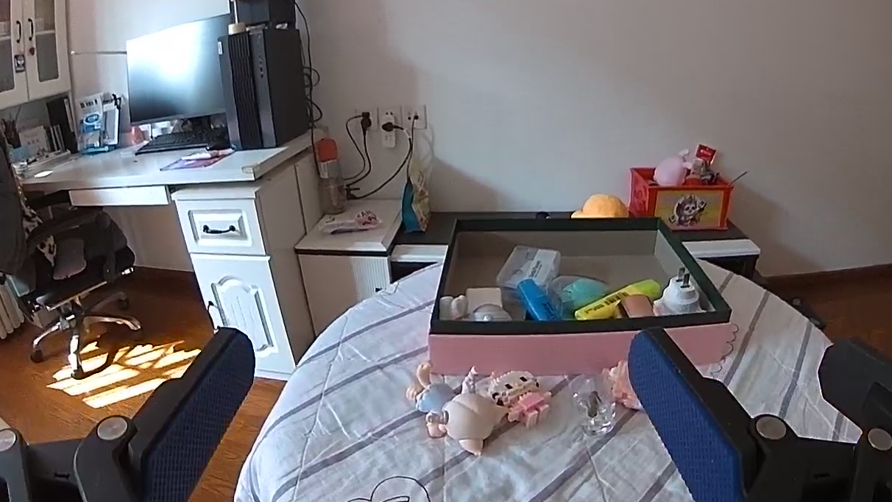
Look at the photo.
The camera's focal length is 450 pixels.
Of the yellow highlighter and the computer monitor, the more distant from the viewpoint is the computer monitor.
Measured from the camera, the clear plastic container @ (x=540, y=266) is 19.5 in away.
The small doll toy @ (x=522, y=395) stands 0.9 in high.
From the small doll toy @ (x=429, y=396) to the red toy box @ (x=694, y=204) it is 51.3 in.
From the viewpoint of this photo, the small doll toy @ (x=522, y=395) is 13.0 in away.
